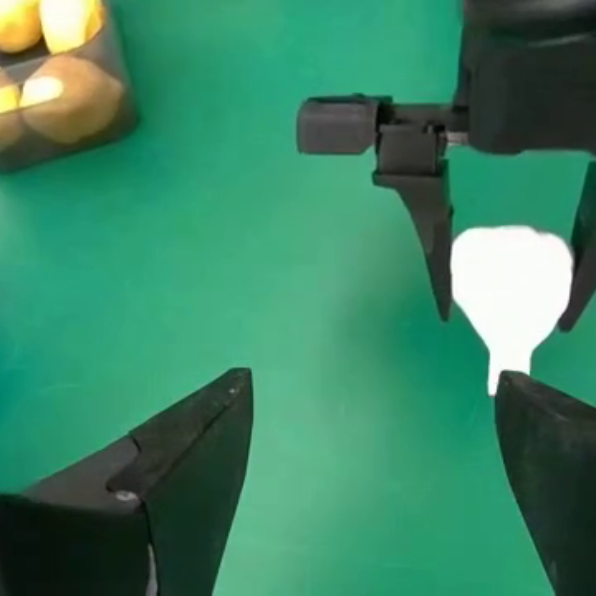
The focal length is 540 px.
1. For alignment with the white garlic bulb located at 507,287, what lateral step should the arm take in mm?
Right: 73 millimeters.
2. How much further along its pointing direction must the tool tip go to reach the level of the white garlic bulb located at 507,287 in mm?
Approximately 120 millimeters.
